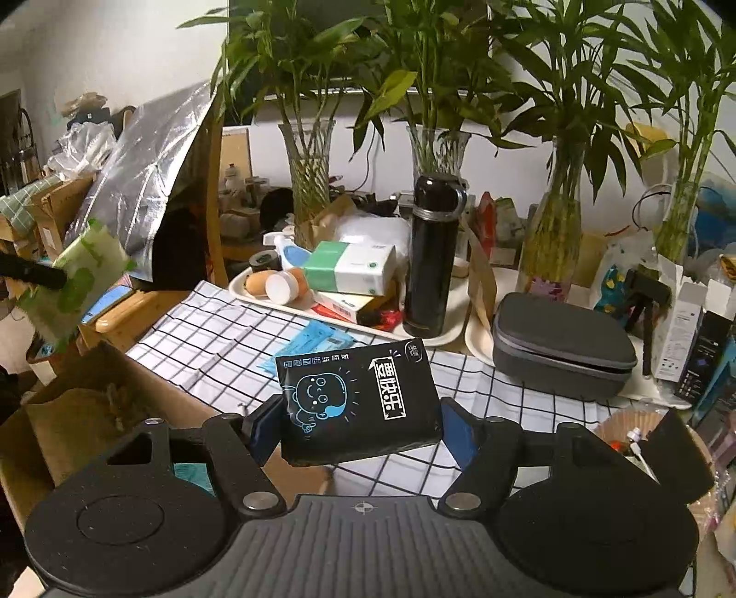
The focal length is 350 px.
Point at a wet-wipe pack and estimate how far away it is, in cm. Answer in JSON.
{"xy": [361, 401], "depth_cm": 12.2}
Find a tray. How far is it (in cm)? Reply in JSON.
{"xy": [458, 300], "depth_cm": 59.4}
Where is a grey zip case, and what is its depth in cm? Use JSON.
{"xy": [563, 349], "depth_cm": 37.3}
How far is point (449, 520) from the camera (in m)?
0.052
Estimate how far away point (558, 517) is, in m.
0.049
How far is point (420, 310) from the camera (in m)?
0.502
